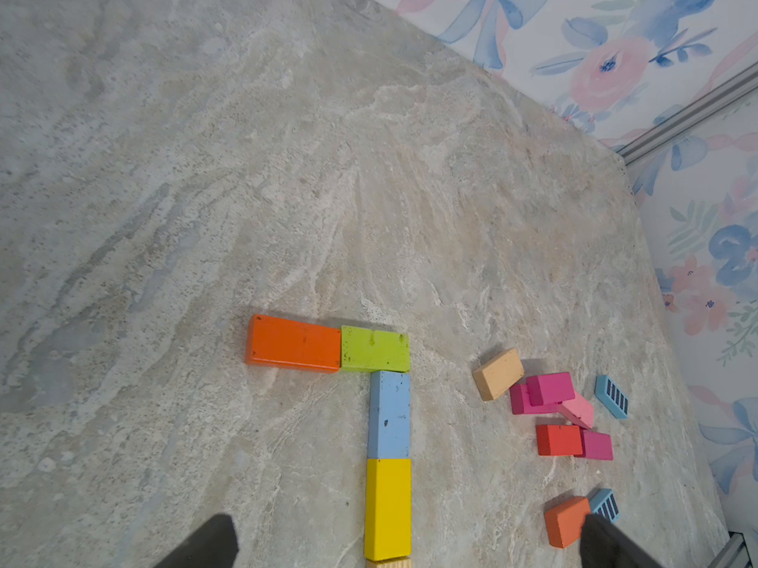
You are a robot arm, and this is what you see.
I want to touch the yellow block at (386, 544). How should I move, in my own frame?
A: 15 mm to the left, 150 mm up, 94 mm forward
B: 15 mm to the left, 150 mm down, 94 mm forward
B
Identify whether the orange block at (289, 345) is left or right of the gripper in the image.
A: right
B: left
B
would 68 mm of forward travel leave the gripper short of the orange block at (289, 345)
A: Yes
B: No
A
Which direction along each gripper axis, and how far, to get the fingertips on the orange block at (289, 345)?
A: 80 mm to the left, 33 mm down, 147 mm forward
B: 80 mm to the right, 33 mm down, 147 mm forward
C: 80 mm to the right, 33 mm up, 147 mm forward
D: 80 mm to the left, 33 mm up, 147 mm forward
A
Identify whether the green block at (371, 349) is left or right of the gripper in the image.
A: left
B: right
A
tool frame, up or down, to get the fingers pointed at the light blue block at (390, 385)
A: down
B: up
A
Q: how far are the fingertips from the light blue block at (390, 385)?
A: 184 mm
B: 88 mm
A
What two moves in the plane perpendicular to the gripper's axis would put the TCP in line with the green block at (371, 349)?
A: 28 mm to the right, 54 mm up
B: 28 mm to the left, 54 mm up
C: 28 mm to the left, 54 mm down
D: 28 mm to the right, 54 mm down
C
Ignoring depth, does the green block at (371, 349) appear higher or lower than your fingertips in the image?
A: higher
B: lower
A
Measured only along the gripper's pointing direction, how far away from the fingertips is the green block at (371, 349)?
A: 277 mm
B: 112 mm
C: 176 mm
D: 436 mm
C
